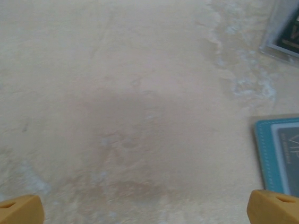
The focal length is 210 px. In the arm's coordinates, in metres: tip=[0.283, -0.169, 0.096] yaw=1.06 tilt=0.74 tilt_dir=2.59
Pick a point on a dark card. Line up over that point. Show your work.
Dark card: at (298, 32)
Spot straight below the gripper: (139, 194)
Gap right in the picture ~ 0.142 m
Gap up in the picture ~ 0.140 m
Picture right, in the arm's axes = (cos(yaw), sin(yaw)) = (cos(1.06), sin(1.06)) = (0.489, 0.872)
Picture up, in the arm's axes = (-sin(yaw), cos(yaw)) = (-0.872, 0.489)
Move = gap right * picture right + gap up * picture up = 0.142 * (0.489, 0.872) + 0.140 * (-0.872, 0.489) = (-0.053, 0.192) m
Target = tip + move = (0.283, -0.169) + (-0.053, 0.192) = (0.230, 0.023) m
Distance to move = sqrt((-0.053)**2 + 0.192**2) = 0.199 m
Lined up to begin with (within 0.02 m)? 0.199 >= 0.02, so no
